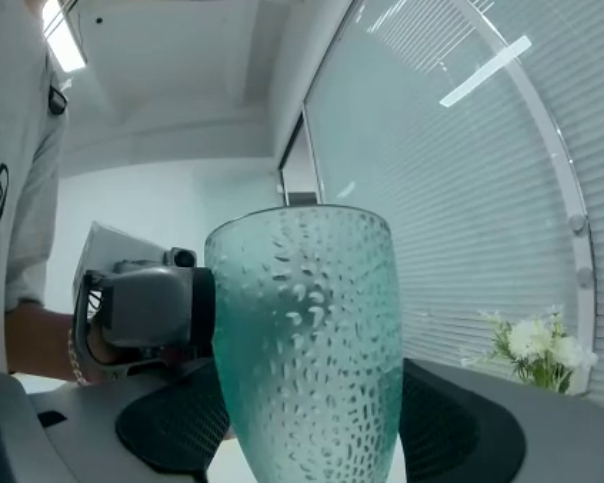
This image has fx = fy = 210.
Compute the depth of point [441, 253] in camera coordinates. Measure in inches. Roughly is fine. 21 in
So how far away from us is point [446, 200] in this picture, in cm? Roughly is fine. 51 cm
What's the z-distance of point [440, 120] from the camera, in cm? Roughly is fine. 49 cm
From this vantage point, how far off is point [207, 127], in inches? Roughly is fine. 88 in
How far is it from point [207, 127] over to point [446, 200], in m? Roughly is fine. 2.58 m
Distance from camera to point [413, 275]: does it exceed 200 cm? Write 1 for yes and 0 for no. 0
